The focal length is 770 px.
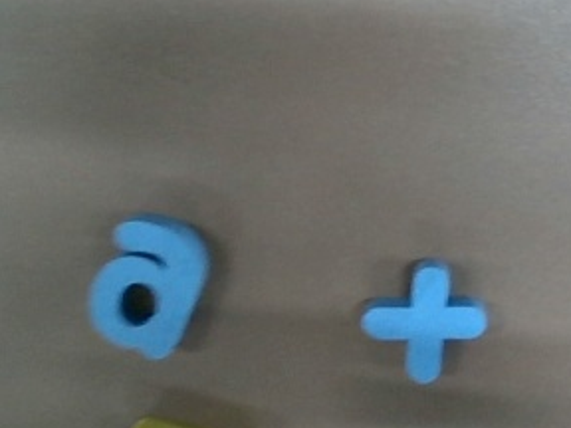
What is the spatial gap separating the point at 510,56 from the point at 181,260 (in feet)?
0.304

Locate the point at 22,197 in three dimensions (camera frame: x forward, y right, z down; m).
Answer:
(0.202, -0.064, -0.004)

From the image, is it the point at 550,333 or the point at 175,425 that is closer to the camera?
the point at 550,333

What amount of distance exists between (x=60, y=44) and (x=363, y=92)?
73 millimetres

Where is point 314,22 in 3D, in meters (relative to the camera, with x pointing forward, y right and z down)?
(0.180, 0.007, -0.045)

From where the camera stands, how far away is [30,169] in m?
0.200

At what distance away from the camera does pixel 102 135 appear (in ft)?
0.639

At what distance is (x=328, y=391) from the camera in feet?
0.659

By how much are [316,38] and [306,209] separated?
0.136 feet

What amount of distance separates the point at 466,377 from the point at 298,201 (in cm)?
6.3

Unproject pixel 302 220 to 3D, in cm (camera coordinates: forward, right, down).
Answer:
(19.2, 0.5, 0.2)

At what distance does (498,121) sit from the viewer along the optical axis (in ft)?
0.584

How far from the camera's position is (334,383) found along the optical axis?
0.657 feet

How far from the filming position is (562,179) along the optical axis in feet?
0.586

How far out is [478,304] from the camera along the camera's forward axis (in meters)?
0.187

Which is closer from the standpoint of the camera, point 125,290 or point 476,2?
point 476,2

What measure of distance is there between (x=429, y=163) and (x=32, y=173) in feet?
0.318

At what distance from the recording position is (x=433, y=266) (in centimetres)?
18.4

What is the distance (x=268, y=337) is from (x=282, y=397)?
0.055 ft

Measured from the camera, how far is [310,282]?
195mm

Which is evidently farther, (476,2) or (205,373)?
(205,373)
